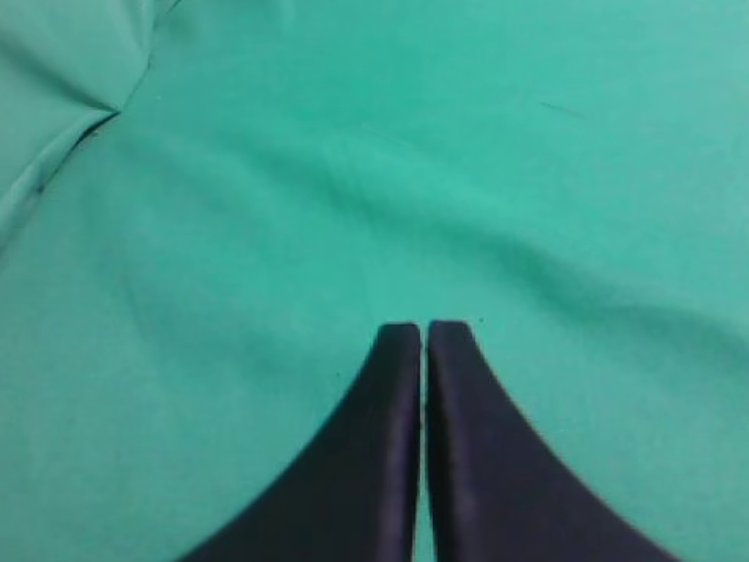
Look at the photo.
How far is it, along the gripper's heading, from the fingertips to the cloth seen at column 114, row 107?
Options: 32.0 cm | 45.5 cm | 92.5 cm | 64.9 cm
32.0 cm
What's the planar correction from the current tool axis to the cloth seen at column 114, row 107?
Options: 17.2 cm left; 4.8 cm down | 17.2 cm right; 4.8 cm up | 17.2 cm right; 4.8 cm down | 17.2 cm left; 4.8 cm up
17.2 cm left; 4.8 cm down
